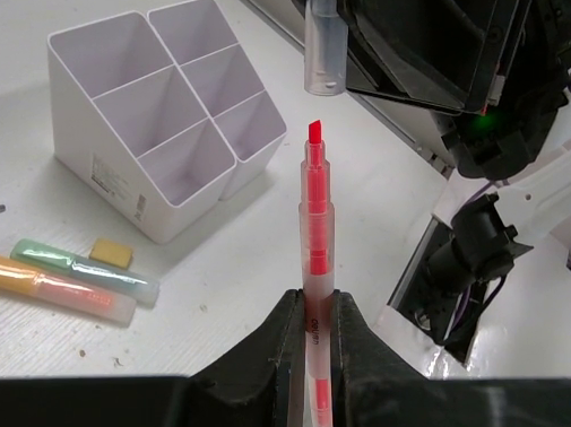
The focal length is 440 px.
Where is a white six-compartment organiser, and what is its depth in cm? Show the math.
Position in the image: (166, 120)
Edges: (65, 164), (247, 57)
Size in pixels = √((247 - 65)² + (164 - 57)²) = 211 px
Physical size ≈ 21.7 cm
Depth = focal length · physical size / size in pixels = 440 · 21.7 / 211 = 45.3 cm
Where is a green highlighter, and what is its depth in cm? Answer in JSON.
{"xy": [55, 261], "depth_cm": 36.5}
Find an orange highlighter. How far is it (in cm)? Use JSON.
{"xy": [0, 272], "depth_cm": 34.1}
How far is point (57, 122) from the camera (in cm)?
38.9
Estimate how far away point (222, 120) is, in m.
0.453
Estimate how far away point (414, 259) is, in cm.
60.8
